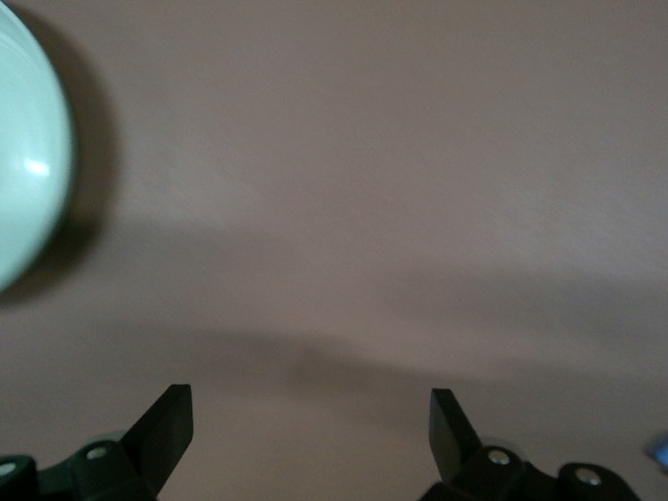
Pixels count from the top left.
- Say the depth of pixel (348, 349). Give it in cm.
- 24.7 cm.
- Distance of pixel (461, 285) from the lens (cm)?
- 24.2 cm.
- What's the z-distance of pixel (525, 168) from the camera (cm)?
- 23.7 cm.
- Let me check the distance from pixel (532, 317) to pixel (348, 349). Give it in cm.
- 11.3 cm.
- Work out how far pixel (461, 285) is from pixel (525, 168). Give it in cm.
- 7.8 cm.
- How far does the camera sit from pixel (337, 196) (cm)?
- 24.4 cm.
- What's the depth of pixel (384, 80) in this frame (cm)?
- 23.9 cm.
